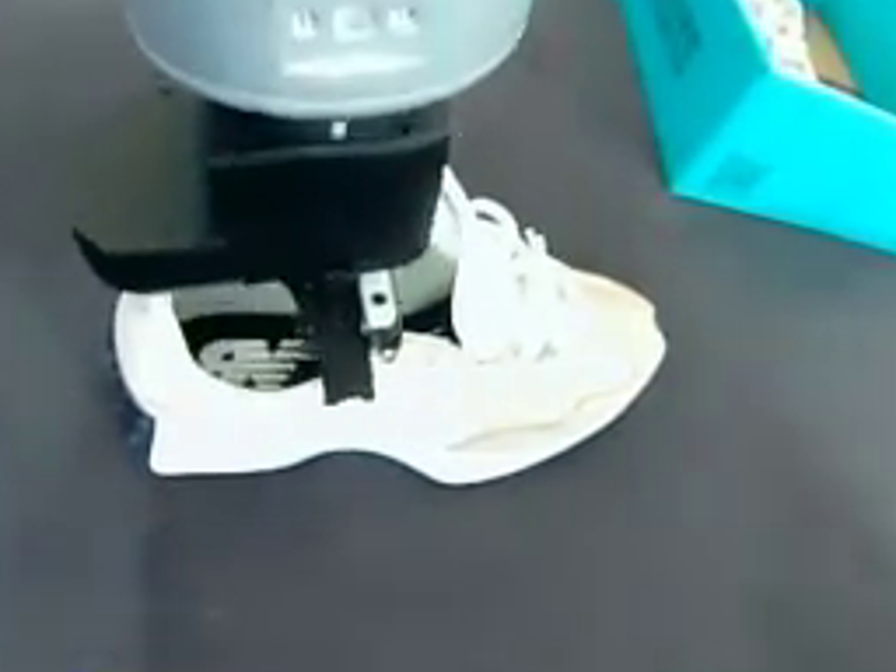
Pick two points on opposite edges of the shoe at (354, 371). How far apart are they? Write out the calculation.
True span ≈ 25.1 cm
Opposite edges: (152, 447), (604, 278)
Span in the image = √((604 − 152)² + (447 − 278)²) = 483 px
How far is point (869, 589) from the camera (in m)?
0.422
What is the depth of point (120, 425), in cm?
37.4
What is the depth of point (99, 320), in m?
0.391
